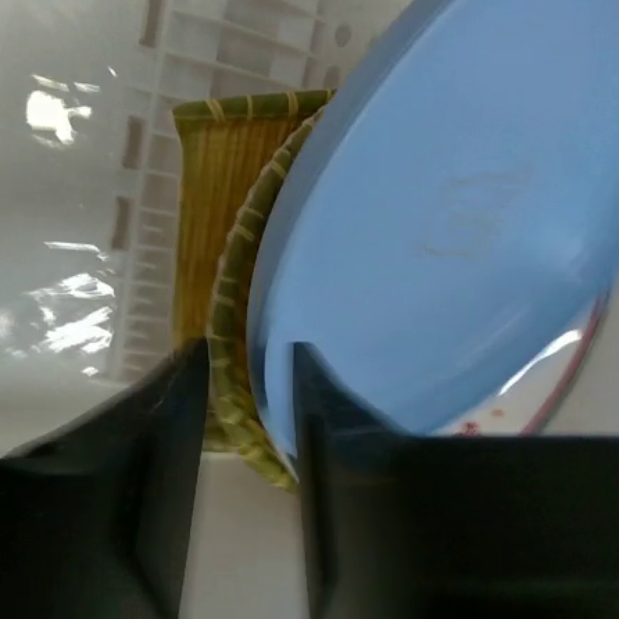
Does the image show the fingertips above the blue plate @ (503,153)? No
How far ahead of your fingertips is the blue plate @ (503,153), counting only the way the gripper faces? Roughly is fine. 6 centimetres
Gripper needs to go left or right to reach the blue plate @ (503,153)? Right
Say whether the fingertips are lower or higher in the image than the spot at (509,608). Higher
